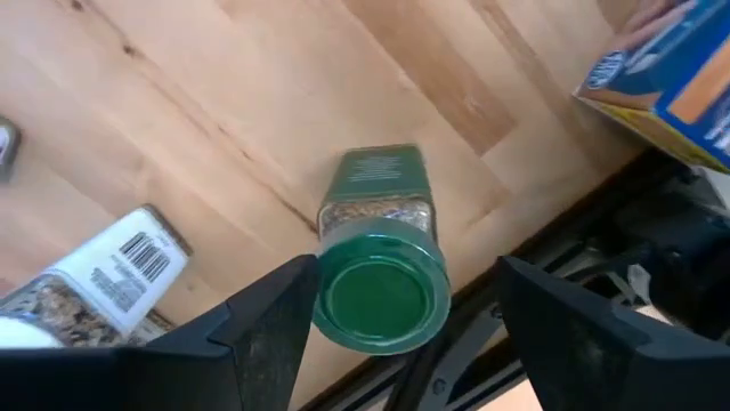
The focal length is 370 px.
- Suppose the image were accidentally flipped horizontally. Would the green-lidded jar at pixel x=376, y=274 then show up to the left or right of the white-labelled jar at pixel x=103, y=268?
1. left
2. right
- 1.
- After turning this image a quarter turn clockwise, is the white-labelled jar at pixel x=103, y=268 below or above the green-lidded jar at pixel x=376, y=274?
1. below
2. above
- 2.
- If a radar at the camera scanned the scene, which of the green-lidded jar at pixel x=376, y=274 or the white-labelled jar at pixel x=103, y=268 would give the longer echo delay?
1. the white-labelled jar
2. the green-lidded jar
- 1.
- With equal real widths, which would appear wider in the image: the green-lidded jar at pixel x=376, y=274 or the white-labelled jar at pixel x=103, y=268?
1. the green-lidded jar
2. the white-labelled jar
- 1.
